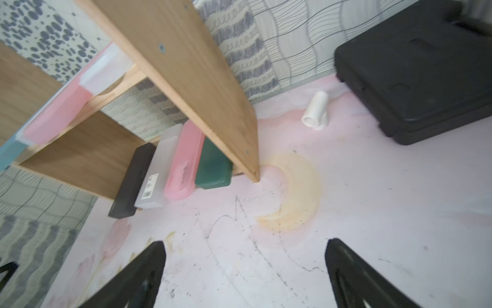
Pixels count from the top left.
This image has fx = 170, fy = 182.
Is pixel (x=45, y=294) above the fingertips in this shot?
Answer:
no
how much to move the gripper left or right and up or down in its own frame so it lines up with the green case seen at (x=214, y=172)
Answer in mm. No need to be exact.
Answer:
57 millimeters to the left, then 91 millimeters down
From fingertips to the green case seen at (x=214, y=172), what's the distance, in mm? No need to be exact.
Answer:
236 millimeters
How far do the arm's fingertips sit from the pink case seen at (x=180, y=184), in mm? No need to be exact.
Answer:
300 millimeters
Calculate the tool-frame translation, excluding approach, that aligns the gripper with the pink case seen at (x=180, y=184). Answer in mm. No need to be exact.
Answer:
135 millimeters to the left, then 134 millimeters down
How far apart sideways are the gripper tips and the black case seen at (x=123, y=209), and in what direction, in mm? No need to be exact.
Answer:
286 millimeters to the left
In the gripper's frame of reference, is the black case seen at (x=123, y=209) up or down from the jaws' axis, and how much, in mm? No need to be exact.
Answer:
210 millimeters down
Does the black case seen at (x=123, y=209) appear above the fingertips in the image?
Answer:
yes
